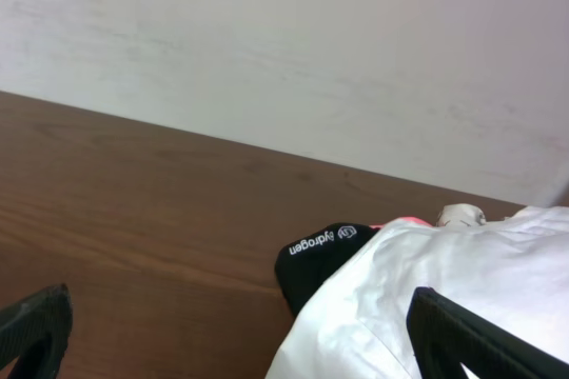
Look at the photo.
The side-to-side move that centers the gripper on the cloth near x=501, y=266 is 18.9 centimeters to the right.
For the fingers to line up with the black garment near x=311, y=258, the hand should shift 6.8 centimeters to the right.
The fingertips would draw even with the cloth near x=501, y=266 after a forward move of 12.9 centimeters.
